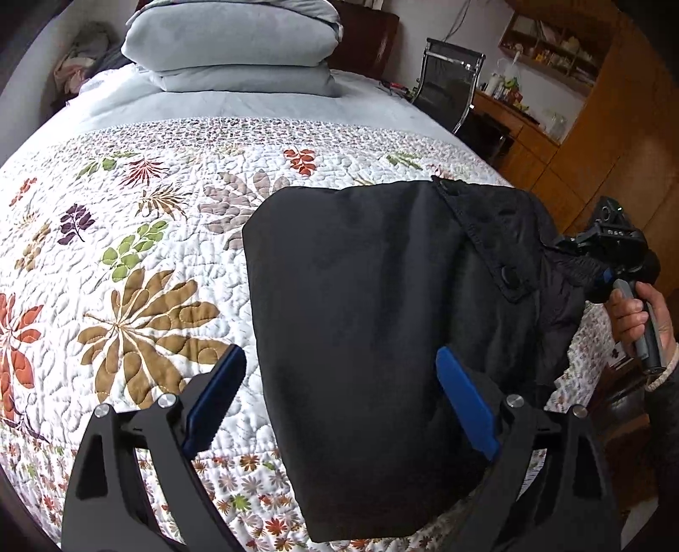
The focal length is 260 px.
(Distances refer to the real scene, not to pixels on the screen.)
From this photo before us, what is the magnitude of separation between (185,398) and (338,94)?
1.04 meters

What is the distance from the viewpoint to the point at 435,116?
4.007 feet

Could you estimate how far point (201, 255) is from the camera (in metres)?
0.24

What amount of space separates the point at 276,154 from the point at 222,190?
0.468 ft

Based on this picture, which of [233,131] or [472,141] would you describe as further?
[472,141]

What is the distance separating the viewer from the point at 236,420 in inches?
5.94

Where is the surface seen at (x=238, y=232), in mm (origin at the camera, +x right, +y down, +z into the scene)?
(-118, -55, 279)

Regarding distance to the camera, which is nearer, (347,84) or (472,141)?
(347,84)

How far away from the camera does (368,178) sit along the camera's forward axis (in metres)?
0.42

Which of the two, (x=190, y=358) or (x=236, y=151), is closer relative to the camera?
(x=190, y=358)

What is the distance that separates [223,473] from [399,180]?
0.48 m

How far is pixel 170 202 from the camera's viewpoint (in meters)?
0.28

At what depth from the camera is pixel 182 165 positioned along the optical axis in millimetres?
334

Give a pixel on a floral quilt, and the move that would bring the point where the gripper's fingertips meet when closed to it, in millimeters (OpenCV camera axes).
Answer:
(148, 263), offset (-191, -51, 76)

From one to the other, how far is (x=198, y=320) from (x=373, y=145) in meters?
0.52

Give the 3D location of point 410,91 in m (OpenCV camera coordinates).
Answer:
(0.553, -1.518, 1.647)

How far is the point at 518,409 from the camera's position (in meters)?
0.06

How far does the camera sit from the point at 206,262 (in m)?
0.24
